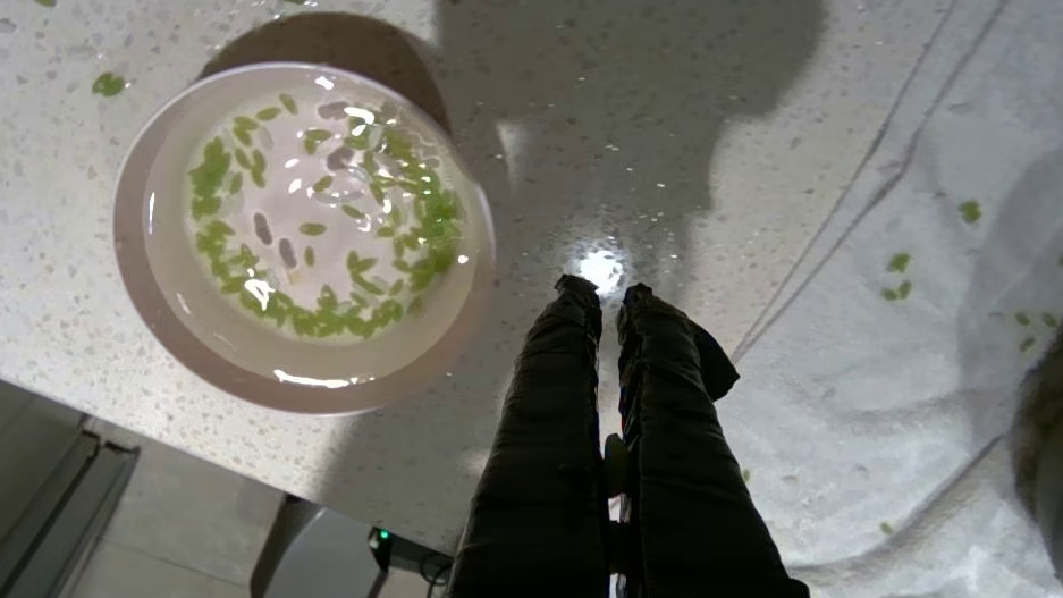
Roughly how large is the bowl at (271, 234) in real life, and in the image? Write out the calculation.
Actual size: about 13.5 cm
Opposite edges: (114, 219), (494, 257)
Size in the image = sqrt((494 - 114)^2 + (257 - 219)^2) = 382 px
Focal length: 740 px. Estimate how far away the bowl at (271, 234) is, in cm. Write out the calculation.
Depth = focal length * actual size / size in the image = 740 * 13.5 / 382 = 26.2 cm
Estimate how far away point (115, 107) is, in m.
0.253
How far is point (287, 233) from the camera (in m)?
0.279
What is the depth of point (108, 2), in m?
0.239
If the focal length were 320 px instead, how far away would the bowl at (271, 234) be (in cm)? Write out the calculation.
Depth = focal length * actual size / size in the image = 320 * 13.5 / 382 = 11.3 cm
